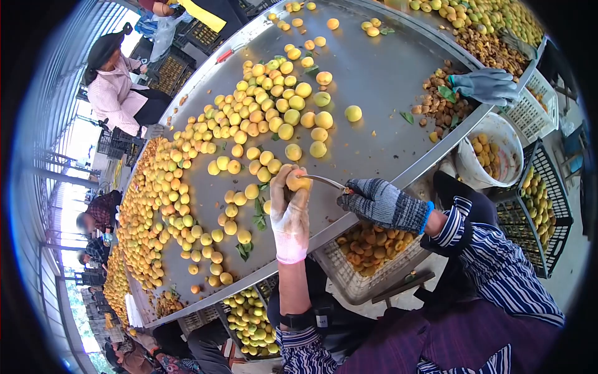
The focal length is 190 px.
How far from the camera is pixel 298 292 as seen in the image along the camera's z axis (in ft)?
1.012

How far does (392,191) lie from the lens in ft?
0.805

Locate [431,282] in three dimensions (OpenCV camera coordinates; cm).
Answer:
(52.8, 37.2, 60.1)

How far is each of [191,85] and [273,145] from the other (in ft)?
2.433

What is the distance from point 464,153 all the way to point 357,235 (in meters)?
0.542

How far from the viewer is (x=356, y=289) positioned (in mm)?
589

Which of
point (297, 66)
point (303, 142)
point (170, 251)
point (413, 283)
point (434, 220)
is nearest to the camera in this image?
point (434, 220)

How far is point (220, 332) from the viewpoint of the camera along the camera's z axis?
649 millimetres

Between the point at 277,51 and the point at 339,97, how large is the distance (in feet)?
1.190

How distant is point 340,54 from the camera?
0.483 metres

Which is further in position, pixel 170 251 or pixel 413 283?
pixel 170 251

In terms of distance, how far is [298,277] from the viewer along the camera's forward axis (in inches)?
12.13

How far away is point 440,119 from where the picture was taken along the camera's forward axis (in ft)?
1.162

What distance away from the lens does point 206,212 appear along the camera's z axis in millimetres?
636

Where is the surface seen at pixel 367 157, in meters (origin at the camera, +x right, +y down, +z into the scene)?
(0.146, -0.082, 0.424)

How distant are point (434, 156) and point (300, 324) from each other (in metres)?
0.420

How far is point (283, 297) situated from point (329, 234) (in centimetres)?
16.8

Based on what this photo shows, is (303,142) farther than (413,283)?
No

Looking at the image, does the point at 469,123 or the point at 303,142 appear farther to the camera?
the point at 303,142

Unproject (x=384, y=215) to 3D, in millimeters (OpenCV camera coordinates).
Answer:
(107, 31, 239)

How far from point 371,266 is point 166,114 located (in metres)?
1.330

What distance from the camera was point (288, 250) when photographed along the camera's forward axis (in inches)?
11.68

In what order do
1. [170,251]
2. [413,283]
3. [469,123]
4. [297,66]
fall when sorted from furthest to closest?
1. [170,251]
2. [413,283]
3. [297,66]
4. [469,123]
